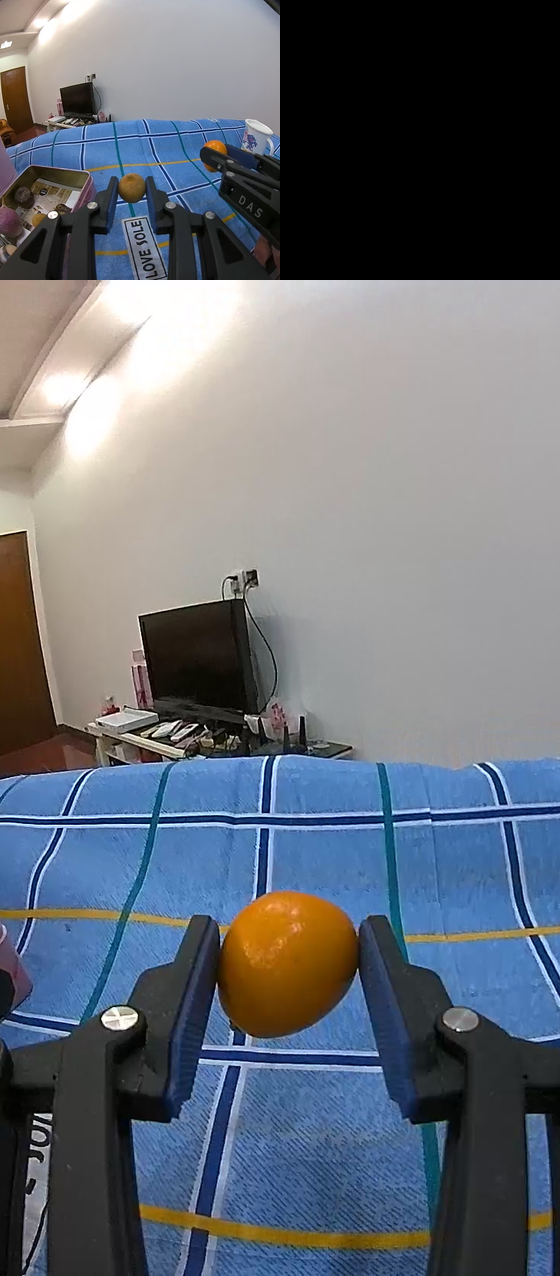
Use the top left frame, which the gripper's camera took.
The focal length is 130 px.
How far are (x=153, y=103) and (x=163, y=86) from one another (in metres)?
0.208

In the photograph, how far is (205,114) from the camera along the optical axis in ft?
3.736

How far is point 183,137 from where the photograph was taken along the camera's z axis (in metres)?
0.318

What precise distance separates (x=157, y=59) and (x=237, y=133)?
3.659 ft

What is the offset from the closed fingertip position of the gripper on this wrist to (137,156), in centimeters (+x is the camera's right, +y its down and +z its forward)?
(0.2, -0.7, 14.6)

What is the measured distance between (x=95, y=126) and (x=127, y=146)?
101 mm

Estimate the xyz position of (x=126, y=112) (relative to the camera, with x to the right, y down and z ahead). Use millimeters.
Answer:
(-157, -332, 1535)

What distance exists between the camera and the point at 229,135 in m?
0.339

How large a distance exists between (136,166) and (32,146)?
10.88 inches

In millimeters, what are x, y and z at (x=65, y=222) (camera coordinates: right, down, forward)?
(-45, 50, 58)

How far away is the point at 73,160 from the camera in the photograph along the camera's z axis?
0.247m

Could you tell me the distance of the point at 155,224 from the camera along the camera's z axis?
66 millimetres

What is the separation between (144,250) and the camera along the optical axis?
0.114 m

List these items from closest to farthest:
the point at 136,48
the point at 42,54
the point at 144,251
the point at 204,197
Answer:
the point at 144,251 → the point at 204,197 → the point at 136,48 → the point at 42,54

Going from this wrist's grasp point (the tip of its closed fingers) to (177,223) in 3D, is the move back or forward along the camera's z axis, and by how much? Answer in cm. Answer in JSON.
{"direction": "back", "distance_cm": 6.8}

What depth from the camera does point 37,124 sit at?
3.042 meters

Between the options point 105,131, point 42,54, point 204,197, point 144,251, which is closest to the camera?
point 144,251

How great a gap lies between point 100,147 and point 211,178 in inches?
9.56

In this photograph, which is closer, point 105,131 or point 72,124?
point 105,131

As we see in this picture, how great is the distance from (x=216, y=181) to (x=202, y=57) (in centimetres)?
117.7

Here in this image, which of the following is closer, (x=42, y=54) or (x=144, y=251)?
(x=144, y=251)

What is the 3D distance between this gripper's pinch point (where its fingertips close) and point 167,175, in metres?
0.127

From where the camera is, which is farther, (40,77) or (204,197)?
(40,77)

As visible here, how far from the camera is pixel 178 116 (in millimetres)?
1277

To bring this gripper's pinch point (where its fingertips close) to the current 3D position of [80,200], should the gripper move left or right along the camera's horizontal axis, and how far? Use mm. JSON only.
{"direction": "left", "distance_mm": 64}

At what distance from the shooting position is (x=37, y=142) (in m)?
0.267

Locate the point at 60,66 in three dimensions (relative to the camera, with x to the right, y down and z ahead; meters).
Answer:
(-1.380, -1.345, 1.757)
